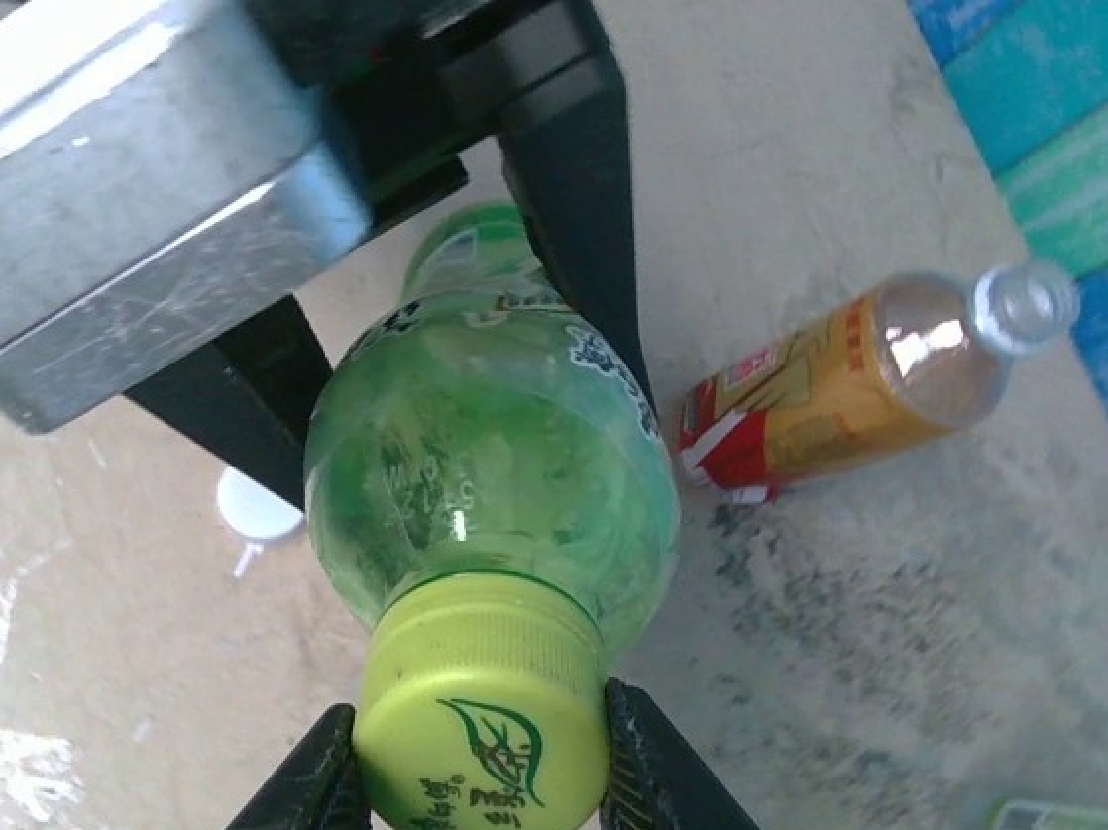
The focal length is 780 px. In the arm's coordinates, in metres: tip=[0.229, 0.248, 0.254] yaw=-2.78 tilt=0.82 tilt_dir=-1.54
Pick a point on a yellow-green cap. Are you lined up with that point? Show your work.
Yellow-green cap: at (478, 747)
Where the gripper would land if lowered vertically: (294, 709)
Gap right in the picture ≈ -0.005 m (measured in the arm's xy plane; from this camera angle, the point appears right of the landing spot)
Gap up in the picture ≈ -0.001 m
Picture right, in the arm's axes = (cos(yaw), sin(yaw)) = (cos(-2.78), sin(-2.78)) = (-0.935, -0.354)
Picture up, in the arm's axes = (-sin(yaw), cos(yaw)) = (0.354, -0.935)
Move = gap right × picture right + gap up × picture up = -0.005 × (-0.935, -0.354) + (-0.001) × (0.354, -0.935) = (0.004, 0.003) m
New position = tip + move = (0.229, 0.248) + (0.004, 0.003) = (0.233, 0.251) m
Length of the move = √(0.004² + 0.003²) = 0.005 m
Lined up (within 0.02 m)? 0.005 < 0.02, so yes
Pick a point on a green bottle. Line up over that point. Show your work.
Green bottle: at (486, 476)
Where the gripper would land if lowered vertically: (294, 709)
Gap right in the picture ≈ 0.000 m
Gap up in the picture ≈ 0.033 m
Picture right, in the arm's axes = (cos(yaw), sin(yaw)) = (cos(-2.78), sin(-2.78)) = (-0.935, -0.354)
Picture up, in the arm's axes = (-sin(yaw), cos(yaw)) = (0.354, -0.935)
Move = gap right × picture right + gap up × picture up = 0.000 × (-0.935, -0.354) + 0.033 × (0.354, -0.935) = (0.012, -0.031) m
New position = tip + move = (0.229, 0.248) + (0.012, -0.031) = (0.241, 0.217) m
Length of the move = √(0.012² + (-0.031)²) = 0.033 m
Lined up to begin with (within 0.02 m)? 0.033 ≥ 0.02, so no
